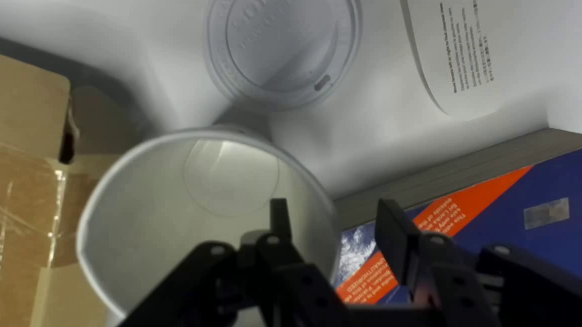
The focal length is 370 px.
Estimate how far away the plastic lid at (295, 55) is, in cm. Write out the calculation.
True size ≈ 8.7 cm
Edges: (206, 55), (353, 55)
Size in pixels = 353 − 206 = 147 px
Depth = focal length × true size ÷ size in pixels = 370 × 8.7 ÷ 147 = 21.9 cm
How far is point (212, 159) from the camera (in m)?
0.23
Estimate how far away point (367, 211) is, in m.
0.22
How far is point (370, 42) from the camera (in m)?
0.22
